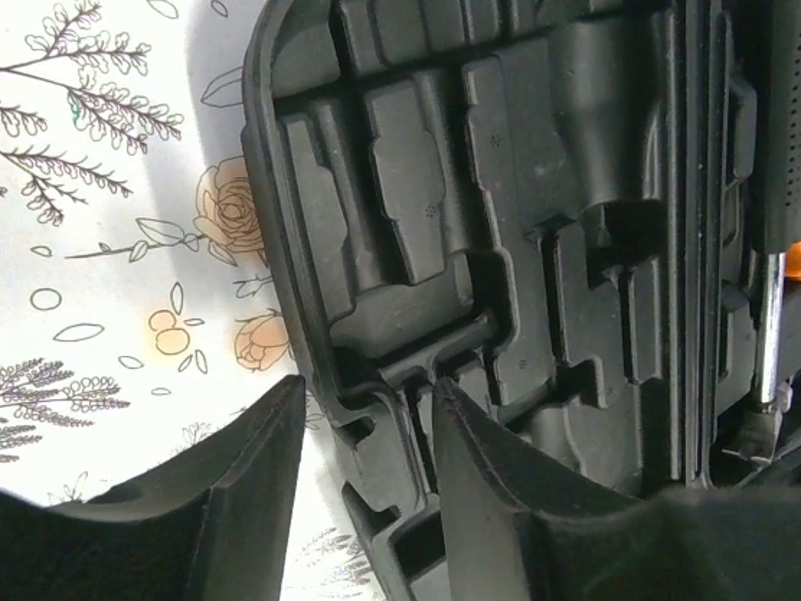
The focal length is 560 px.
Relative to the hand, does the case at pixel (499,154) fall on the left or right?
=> Right.
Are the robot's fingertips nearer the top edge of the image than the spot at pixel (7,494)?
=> Yes.
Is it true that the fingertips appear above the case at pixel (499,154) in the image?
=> No.
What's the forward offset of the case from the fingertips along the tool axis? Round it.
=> 2 inches.
